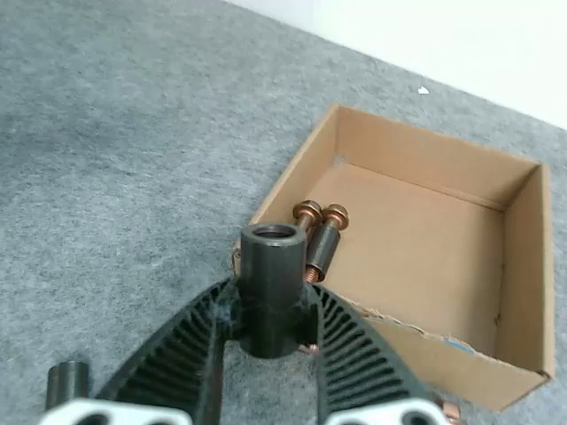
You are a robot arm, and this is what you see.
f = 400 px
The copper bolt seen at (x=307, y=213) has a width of 0.8 inches.
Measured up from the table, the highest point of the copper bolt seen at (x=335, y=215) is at 0.7 inches.
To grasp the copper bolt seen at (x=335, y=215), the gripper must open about 0.7 inches.
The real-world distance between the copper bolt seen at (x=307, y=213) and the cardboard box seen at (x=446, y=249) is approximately 3.9 inches.
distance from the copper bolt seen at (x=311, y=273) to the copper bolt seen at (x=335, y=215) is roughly 1.9 inches
